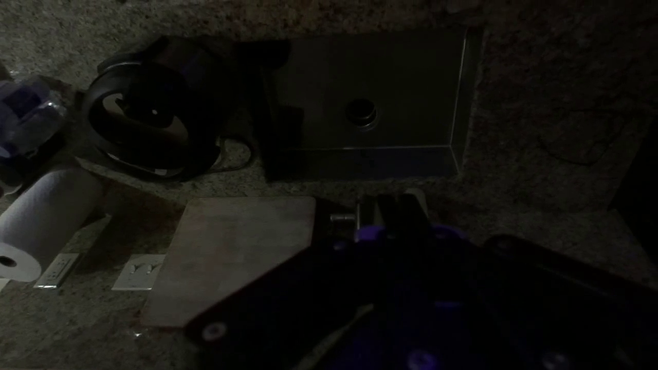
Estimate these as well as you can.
**What is the Euclidean distance between the metal sink at <401, 92> and the surface at <318, 117> in m?**
About 0.241 m apart.

**What depth would a depth sensor at the camera report for the surface at <497, 133> in m?**
0.888 m from the camera.

**Point to a black round appliance.**
<154, 113>

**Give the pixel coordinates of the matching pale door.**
I'd need a view that shows the matching pale door, and this one doesn't.

**Work out how far the surface at <266, 225> is from the camera's viewpoint. Give it in m.**
It's about 1.023 m away.

